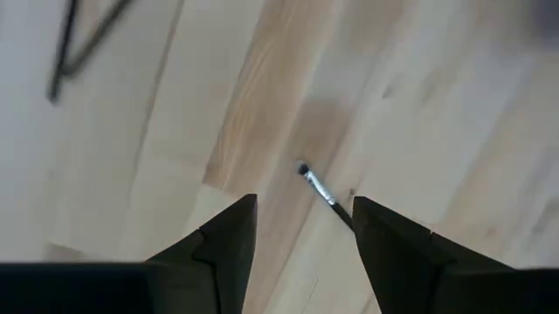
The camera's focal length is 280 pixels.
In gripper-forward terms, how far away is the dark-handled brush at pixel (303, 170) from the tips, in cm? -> Roughly 8.9 centimetres
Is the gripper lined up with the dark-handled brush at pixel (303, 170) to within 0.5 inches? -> Nope
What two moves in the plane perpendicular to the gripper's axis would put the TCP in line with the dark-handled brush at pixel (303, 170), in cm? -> 0.6 centimetres to the right, then 2.3 centimetres down
